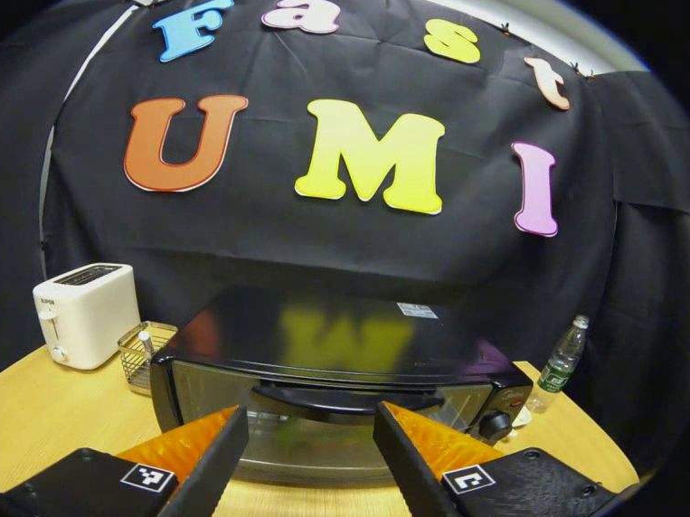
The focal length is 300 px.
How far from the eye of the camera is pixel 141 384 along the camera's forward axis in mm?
294

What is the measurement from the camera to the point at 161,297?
1.843 feet

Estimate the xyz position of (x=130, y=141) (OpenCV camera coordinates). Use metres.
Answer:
(-0.494, -0.340, 0.494)

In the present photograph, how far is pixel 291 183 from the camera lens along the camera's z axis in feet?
1.93

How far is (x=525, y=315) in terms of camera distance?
2.210 ft

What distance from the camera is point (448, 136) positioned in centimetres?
62.3

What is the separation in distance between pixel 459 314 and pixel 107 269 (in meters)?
0.77

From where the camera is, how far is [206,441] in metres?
0.09

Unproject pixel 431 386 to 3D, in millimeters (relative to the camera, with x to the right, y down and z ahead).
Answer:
(64, 101, 180)

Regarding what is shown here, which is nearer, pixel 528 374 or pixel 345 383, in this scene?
pixel 345 383

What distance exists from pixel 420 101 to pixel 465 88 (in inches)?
6.66

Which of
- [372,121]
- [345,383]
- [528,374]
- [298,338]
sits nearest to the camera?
[345,383]

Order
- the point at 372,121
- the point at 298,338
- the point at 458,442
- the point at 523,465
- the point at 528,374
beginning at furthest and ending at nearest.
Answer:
1. the point at 372,121
2. the point at 528,374
3. the point at 298,338
4. the point at 458,442
5. the point at 523,465

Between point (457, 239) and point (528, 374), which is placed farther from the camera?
point (457, 239)

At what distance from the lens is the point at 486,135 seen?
62.6cm

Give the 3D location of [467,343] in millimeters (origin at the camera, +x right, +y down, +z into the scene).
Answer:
(126, 94, 260)

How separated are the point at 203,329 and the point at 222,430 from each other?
135mm

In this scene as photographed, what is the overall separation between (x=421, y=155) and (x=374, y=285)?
358 mm

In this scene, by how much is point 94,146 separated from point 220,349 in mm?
721

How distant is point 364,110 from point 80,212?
2.447ft

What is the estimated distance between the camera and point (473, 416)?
0.19m

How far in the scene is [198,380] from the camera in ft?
0.53

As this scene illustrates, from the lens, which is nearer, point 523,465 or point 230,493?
point 523,465
